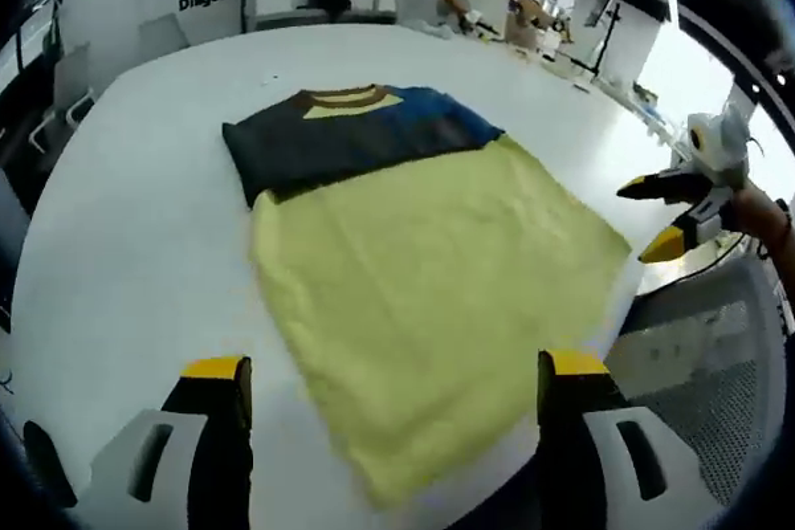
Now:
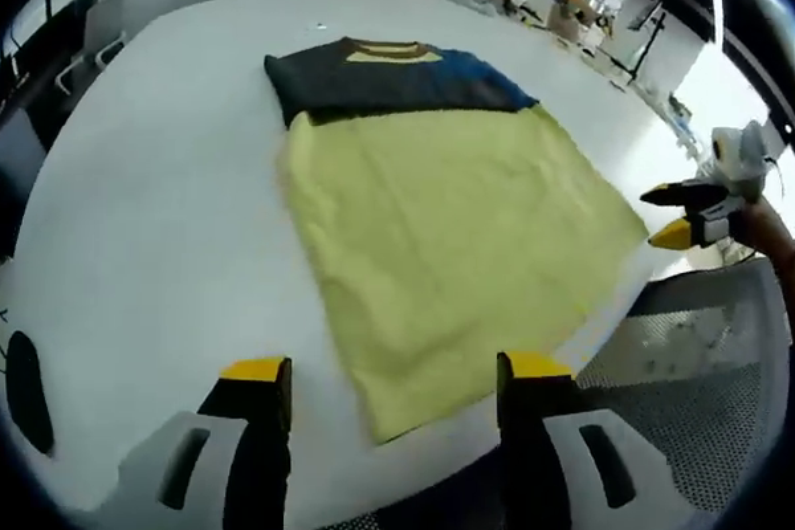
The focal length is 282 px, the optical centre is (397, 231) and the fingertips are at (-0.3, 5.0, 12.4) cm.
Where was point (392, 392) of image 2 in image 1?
[386, 467]
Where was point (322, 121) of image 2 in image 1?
[285, 196]
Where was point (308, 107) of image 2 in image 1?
[269, 185]
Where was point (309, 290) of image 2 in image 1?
[295, 382]
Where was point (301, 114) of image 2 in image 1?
[263, 194]
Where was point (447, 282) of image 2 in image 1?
[428, 352]
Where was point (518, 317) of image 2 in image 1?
[505, 371]
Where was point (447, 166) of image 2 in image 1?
[416, 227]
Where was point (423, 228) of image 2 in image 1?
[398, 300]
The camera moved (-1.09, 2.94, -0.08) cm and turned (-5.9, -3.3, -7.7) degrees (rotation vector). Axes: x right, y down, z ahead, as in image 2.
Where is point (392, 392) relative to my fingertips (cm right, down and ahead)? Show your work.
Match in image 1: (386, 467)
Lens distortion: too large to triangulate
Depth by eye: about 12.7 cm
Right of the camera: about -0.3 cm
Down from the camera: about 8.3 cm
From the fingertips = (right, down, depth) - fingertips = (-0.3, 8.3, 12.7) - (-0.3, 5.0, 12.4) = (0.0, 3.3, 0.3) cm
Between the fingers? no
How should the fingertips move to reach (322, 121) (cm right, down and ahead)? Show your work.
Match in image 1: (285, 196)
Lens distortion: too large to triangulate
Depth by eye: about 22.6 cm
Right of the camera: about -6.5 cm
Down from the camera: about -9.6 cm
From the fingertips = (right, down, depth) - fingertips = (-6.5, -9.6, 22.6) - (-0.3, 5.0, 12.4) = (-6.2, -14.6, 10.2) cm
Between the fingers? no
